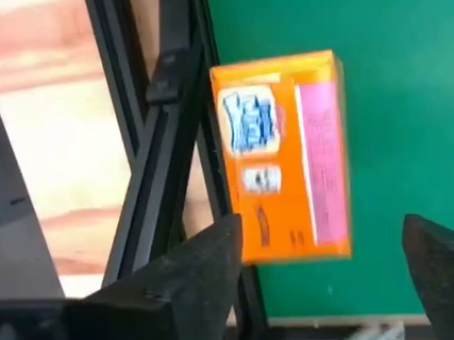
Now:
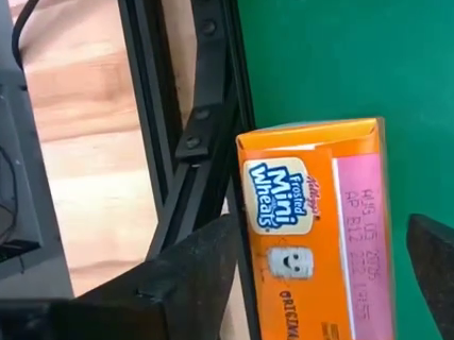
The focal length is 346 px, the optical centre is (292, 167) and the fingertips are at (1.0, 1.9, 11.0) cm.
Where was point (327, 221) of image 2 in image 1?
[291, 141]
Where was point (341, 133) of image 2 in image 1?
[302, 64]
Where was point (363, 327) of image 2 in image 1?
[323, 230]
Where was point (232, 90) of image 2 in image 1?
[197, 35]
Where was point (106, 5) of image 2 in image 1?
out of view
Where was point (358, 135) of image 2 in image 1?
[317, 66]
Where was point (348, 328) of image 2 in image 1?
[311, 232]
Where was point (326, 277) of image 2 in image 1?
[292, 189]
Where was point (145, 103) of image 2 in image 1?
[107, 48]
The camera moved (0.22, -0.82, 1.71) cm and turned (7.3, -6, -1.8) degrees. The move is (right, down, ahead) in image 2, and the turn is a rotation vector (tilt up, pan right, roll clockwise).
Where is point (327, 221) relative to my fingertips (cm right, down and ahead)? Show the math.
Match in image 1: (291, 141)
Lens distortion: small
Corrected for the turn = (291, 141) rotated by (-7.3, 6, 1.8) degrees = (328, 186)
Parallax in y = 186 - 221 = -35 px
Pixels from centre = 186 - 167 = 19 px
Depth = (focal length * move down - pixels from centre * move ahead) / parallax = (346 * (-0.82) - 19 * 1.71) / (-35) = (-283.72 - 32.49) / (-35) = -316.21 / (-35) = 9.0 cm
Right of the camera = (x - centre x) * depth / focal length = (327 - 292) * 9.0 / 346 = 0.9 cm
Down from the camera = (y - centre y) * depth / focal length = (221 - 167) * 9.0 / 346 = 1.4 cm
Offset = (right, down, depth) - fingertips = (0.9, 1.4, 9.0) - (1.0, 1.9, 11.0) = (-0.1, -0.5, -2.0) cm
If I closed now, would that point be between the fingertips? maybe
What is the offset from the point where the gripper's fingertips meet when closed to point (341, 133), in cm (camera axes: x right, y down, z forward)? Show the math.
Match in image 1: (302, 64)
Lens distortion: small
Corrected for the turn = (302, 64) rotated by (-7.3, 6, 1.8) degrees = (340, 111)
Parallax in y = 111 - 133 = -22 px
Pixels from centre = 111 - 167 = -56 px
Depth = (focal length * move down - pixels from centre * move ahead) / parallax = (346 * (-0.82) - (-56) * 1.71) / (-22) = (-283.72 - (-95.76)) / (-22) = -187.96 / (-22) = 8.5 cm
Right of the camera = (x - centre x) * depth / focal length = (341 - 292) * 8.5 / 346 = 1.2 cm
Down from the camera = (y - centre y) * depth / focal length = (133 - 167) * 8.5 / 346 = -0.8 cm
Offset = (right, down, depth) - fingertips = (1.2, -0.8, 8.5) - (1.0, 1.9, 11.0) = (0.2, -2.7, -2.5) cm
If I closed now, would that point be between the fingertips? no
